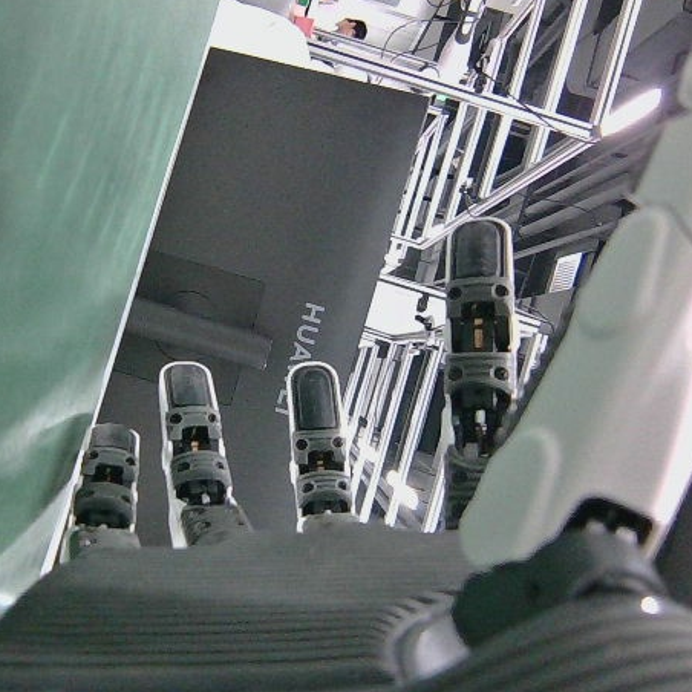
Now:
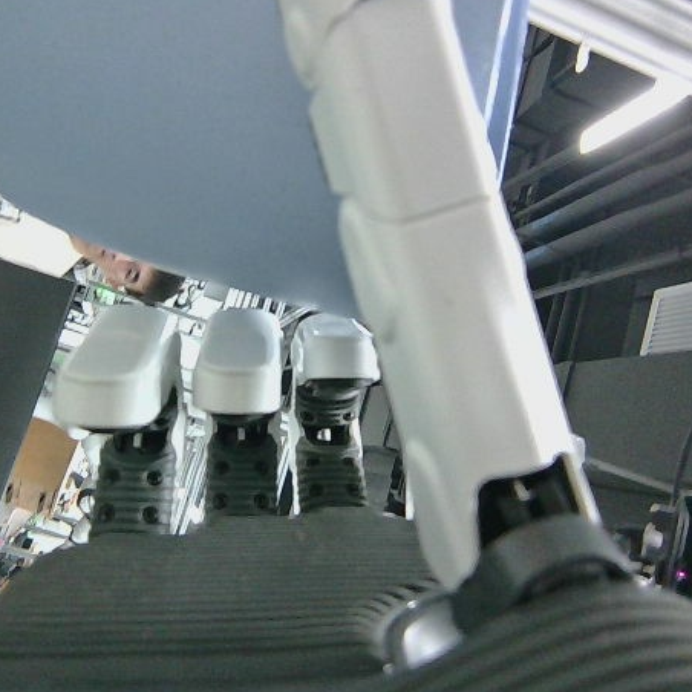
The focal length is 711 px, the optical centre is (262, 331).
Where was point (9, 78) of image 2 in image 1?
out of view
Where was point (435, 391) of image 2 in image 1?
moved
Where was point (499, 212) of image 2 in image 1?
moved
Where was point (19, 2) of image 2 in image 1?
out of view
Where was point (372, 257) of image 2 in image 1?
moved
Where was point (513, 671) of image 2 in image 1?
on the gripper
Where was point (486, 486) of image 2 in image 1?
on the gripper
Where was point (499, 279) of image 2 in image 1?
moved
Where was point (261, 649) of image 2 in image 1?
moved
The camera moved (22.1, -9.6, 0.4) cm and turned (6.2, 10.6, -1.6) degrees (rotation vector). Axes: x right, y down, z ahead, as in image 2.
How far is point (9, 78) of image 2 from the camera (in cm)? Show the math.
Same point in image 1: out of view, so can't triangulate
Estimated depth ≈ 13.2 cm
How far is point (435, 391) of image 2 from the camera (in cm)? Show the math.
Same point in image 1: it moved, so can't triangulate
Estimated depth ≈ 8.0 cm
